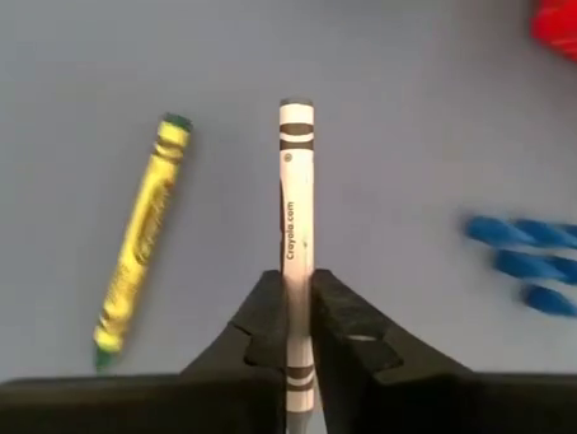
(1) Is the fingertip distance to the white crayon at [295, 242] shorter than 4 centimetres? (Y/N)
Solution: Y
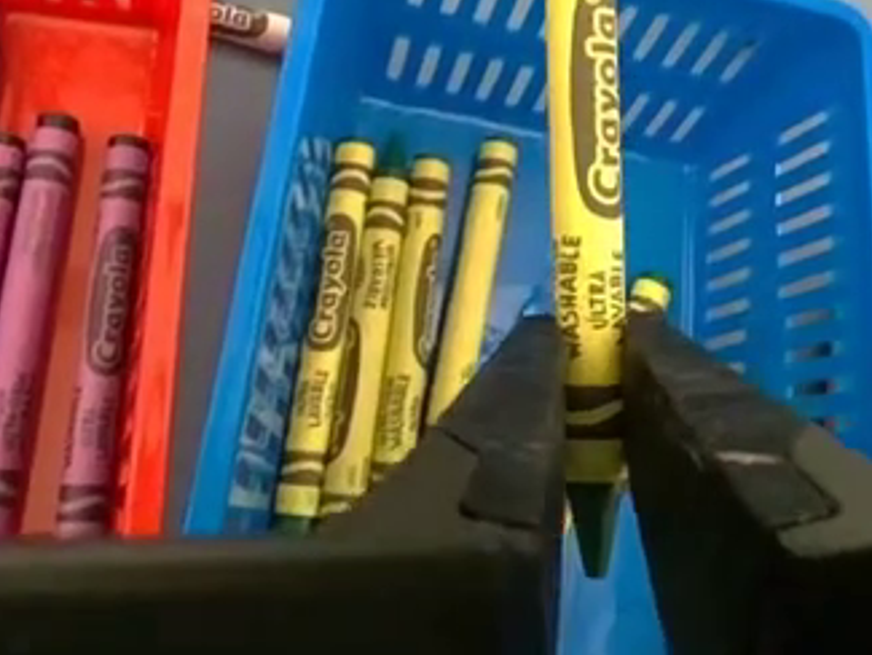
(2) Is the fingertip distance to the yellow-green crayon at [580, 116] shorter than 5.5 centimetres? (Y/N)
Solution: Y
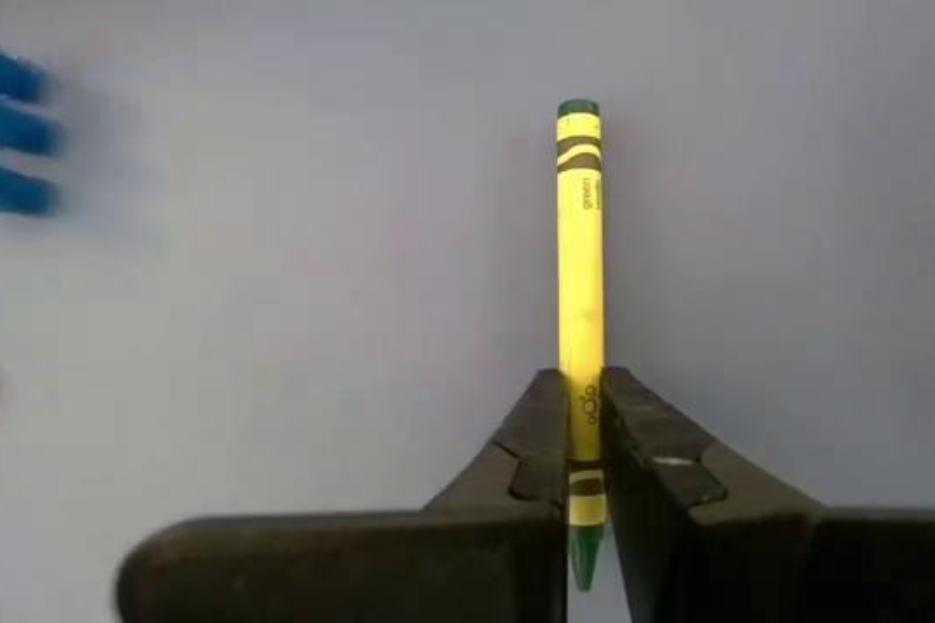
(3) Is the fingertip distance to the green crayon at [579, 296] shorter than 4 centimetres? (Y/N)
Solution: Y
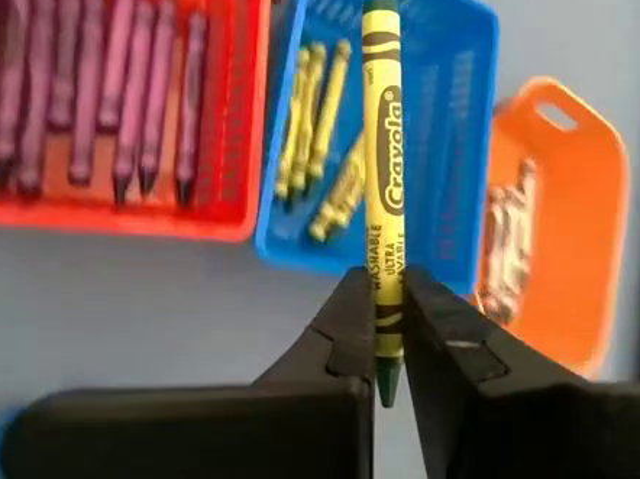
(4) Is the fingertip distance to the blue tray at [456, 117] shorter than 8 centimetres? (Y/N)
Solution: N
